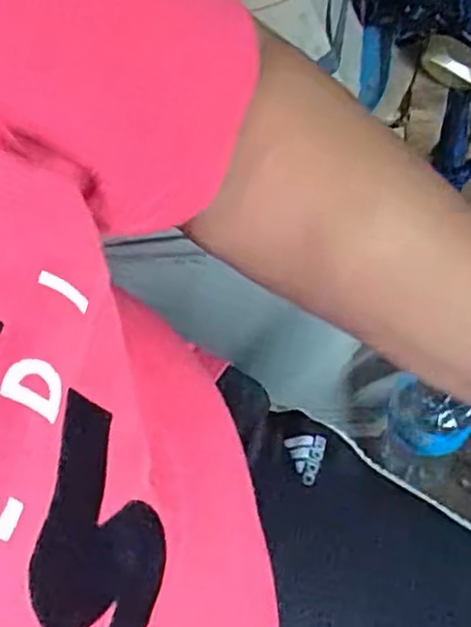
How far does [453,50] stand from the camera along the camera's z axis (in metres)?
0.49

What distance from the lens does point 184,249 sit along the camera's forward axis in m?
0.58

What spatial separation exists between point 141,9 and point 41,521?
0.578 ft

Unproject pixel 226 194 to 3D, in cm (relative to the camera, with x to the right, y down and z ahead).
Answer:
(-0.3, -4.5, 25.7)

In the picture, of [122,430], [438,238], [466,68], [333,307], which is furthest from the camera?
[466,68]

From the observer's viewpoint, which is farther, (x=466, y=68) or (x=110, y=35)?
(x=466, y=68)

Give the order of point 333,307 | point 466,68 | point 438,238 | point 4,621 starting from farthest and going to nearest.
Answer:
point 466,68
point 333,307
point 438,238
point 4,621

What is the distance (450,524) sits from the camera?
31.7cm

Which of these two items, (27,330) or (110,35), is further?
(110,35)

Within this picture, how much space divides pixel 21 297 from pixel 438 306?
154 millimetres

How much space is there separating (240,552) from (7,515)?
0.407 ft

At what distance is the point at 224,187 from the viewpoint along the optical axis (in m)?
0.26

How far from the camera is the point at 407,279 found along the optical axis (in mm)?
244

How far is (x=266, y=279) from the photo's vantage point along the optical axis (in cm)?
29.3

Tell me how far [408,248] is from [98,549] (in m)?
0.15

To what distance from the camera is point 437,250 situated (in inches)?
9.43

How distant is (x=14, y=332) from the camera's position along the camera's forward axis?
0.14 m

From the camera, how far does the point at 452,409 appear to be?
55.4 centimetres

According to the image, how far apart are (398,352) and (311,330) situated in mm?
367

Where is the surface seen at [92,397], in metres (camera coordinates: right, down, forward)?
(-0.033, 0.019, 0.159)

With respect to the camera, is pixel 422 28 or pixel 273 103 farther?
pixel 422 28

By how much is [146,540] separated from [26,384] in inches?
2.10

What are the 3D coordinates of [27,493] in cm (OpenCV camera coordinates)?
(-3.9, 3.4, 13.3)
